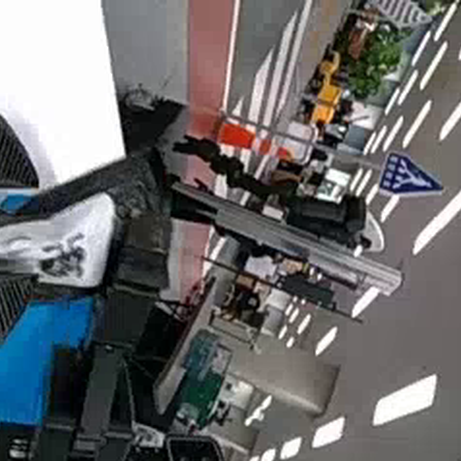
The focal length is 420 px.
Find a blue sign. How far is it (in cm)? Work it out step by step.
Pixel: (407, 181)
Opposite edges: (381, 171), (437, 180)
Size in pixels = sqrt((437 - 381)^2 + (180 - 171)^2) = 57 px
Real size ≈ 43.3 cm
Distance from the camera = focal length * real size / size in pixels = 420 * 43.3 / 57 = 319.1 cm
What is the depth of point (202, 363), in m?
2.547
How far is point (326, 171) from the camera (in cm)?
991.8
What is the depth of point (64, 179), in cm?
54.5
